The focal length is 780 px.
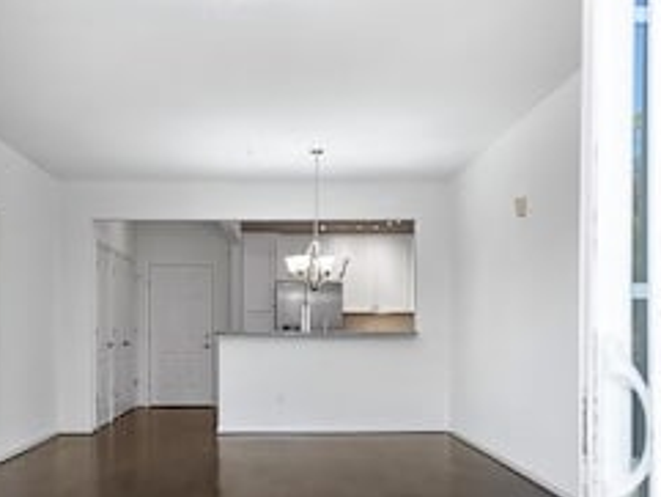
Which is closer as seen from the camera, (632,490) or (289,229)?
(632,490)

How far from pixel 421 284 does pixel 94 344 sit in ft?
11.2

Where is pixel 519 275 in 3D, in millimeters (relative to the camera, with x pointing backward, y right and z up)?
(-5801, 1369, -230)

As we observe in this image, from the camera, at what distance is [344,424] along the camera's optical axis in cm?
792

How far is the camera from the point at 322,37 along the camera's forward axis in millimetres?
4209

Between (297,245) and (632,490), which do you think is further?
(297,245)

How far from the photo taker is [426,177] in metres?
7.88

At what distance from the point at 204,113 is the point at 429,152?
2148mm

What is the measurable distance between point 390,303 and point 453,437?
10.6 ft

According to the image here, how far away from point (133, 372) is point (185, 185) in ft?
12.3

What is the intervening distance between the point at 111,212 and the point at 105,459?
2699mm

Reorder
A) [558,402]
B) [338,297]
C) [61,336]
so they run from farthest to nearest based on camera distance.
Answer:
[338,297], [61,336], [558,402]

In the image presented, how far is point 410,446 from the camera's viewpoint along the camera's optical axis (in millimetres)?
7080

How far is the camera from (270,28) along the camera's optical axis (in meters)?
4.09

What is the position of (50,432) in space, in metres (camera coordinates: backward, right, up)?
(-7.29, -2.74, -1.80)

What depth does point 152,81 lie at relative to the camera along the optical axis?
4.87m

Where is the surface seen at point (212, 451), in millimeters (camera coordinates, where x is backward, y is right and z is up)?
(-6715, -1063, -1823)

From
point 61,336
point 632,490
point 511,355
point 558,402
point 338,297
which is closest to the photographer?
point 632,490

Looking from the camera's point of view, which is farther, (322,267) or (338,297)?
(338,297)

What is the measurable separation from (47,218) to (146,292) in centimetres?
370

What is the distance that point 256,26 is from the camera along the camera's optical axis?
4055 millimetres

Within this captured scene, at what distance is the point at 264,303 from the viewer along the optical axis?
35.9ft

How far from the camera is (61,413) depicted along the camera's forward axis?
297 inches
